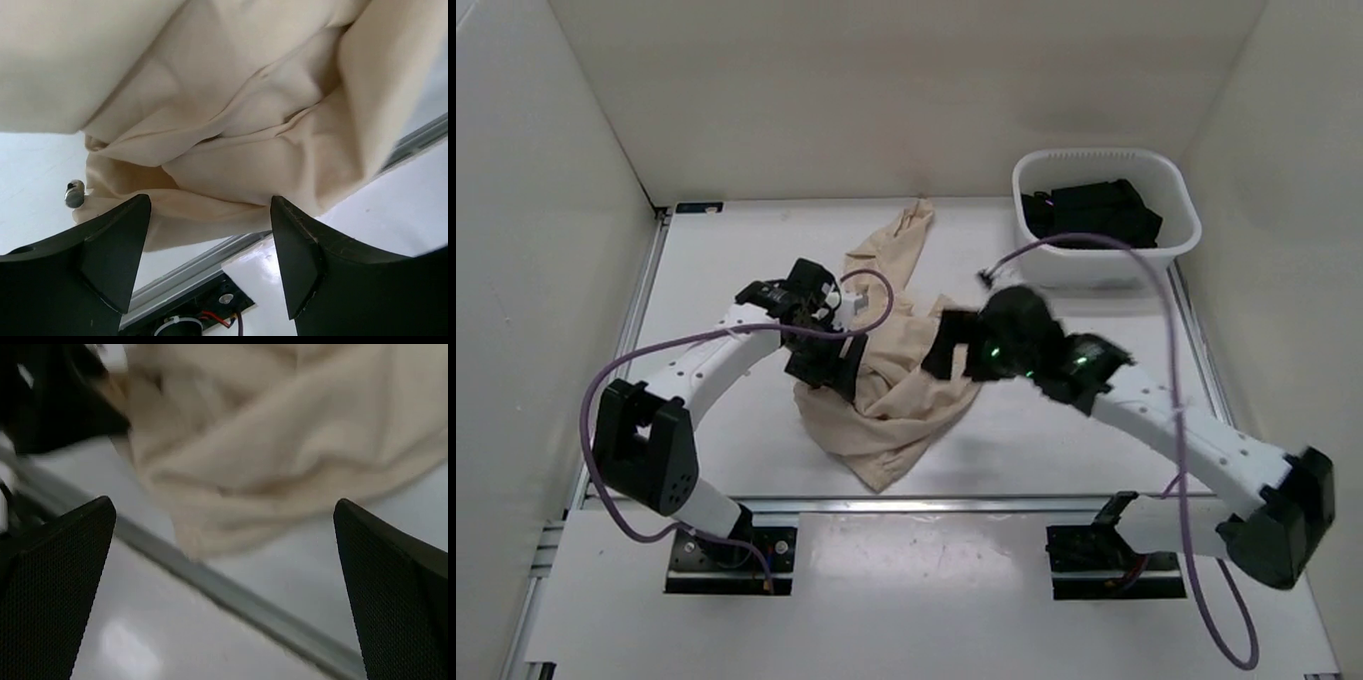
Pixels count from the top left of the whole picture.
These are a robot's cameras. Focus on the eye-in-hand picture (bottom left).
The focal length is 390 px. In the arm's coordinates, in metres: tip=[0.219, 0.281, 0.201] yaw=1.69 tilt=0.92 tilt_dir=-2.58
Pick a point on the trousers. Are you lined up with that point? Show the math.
Trousers: pixel (318, 369)
Going straight down, the gripper lands at: (344, 468)
Gap right in the picture ≈ -0.018 m
Gap up in the picture ≈ 0.077 m
Picture right, in the arm's axes = (cos(yaw), sin(yaw)) = (cos(1.69), sin(1.69)) = (-0.119, 0.993)
Picture up, in the arm's axes = (-sin(yaw), cos(yaw)) = (-0.993, -0.119)
Move = gap right × picture right + gap up × picture up = -0.018 × (-0.119, 0.993) + 0.077 × (-0.993, -0.119) = (-0.074, -0.027) m
Goal = tip + move = (0.219, 0.281) + (-0.074, -0.027) = (0.145, 0.254) m
Distance to move = √((-0.074)² + (-0.027)²) = 0.079 m
Lined up (within 0.02 m)? 0.079 ≥ 0.02, so no
